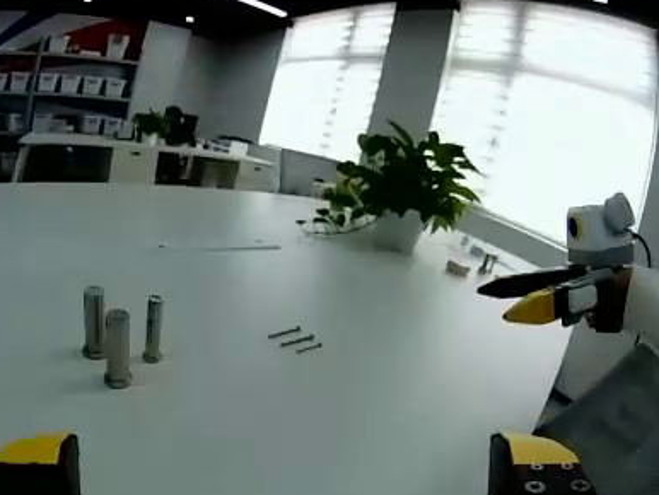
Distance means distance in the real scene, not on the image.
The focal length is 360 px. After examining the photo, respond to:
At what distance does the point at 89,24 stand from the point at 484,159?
5333 millimetres

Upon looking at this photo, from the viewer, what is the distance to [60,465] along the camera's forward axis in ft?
0.203

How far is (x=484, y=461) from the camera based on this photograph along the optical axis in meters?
0.278

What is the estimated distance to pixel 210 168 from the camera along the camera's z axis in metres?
3.679

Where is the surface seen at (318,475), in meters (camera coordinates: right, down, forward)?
(-0.003, 0.164, 0.226)

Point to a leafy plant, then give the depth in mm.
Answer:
(400, 180), 995 mm

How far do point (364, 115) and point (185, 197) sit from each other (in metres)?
2.747

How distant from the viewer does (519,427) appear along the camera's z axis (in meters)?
0.344

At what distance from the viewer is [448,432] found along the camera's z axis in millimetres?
310

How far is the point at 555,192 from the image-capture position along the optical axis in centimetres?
216.5

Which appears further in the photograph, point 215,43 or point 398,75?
point 215,43

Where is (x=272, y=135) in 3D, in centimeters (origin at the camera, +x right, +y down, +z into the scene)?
(-67.6, -139.9, 431.7)

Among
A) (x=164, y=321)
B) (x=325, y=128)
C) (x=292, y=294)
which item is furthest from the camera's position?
(x=325, y=128)

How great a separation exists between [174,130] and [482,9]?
3189 millimetres

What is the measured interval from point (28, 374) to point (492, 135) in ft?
9.453

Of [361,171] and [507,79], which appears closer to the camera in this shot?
[361,171]

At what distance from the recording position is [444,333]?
1.792ft

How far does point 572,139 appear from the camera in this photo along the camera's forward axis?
2.047 m
